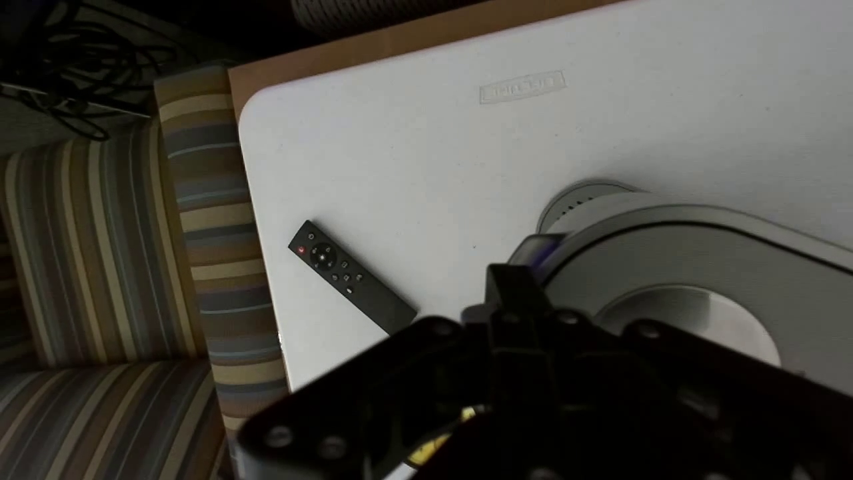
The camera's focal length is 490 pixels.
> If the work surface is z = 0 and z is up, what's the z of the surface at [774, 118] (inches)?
0
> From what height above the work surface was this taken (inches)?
19
